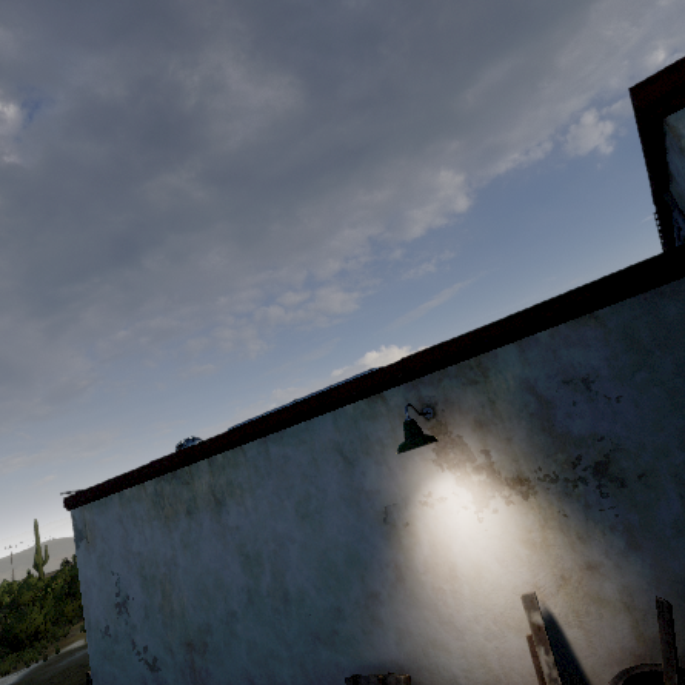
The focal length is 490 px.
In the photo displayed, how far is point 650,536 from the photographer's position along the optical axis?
4452 millimetres

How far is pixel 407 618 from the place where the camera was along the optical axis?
581cm

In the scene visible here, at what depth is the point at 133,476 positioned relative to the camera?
8693 mm

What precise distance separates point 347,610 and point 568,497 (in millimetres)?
3084

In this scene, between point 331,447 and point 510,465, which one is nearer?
point 510,465

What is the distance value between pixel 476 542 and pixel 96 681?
26.2 ft

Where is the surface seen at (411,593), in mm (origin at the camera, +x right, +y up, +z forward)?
(767, -2763, 5778)

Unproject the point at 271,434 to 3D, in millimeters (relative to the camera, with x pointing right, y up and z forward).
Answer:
(-988, -1252, 6996)

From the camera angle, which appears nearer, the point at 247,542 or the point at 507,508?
the point at 507,508

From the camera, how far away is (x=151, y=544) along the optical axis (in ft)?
27.9

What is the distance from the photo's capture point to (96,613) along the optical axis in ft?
30.8

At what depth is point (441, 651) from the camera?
5586 millimetres

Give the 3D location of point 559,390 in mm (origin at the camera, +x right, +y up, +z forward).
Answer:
(2108, -447, 4846)

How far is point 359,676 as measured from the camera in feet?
19.8

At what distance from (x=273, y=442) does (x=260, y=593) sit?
2.04 meters

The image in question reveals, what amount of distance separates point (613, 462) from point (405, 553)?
2492mm

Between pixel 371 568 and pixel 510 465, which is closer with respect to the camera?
pixel 510 465

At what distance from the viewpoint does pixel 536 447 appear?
4982 mm

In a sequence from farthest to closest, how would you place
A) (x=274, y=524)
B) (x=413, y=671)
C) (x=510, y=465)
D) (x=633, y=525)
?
(x=274, y=524) > (x=413, y=671) > (x=510, y=465) > (x=633, y=525)

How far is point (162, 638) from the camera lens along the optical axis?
829 centimetres

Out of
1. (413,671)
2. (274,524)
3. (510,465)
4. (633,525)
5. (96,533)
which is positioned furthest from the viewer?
(96,533)

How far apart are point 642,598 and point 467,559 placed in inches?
62.4

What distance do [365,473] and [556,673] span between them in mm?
2570
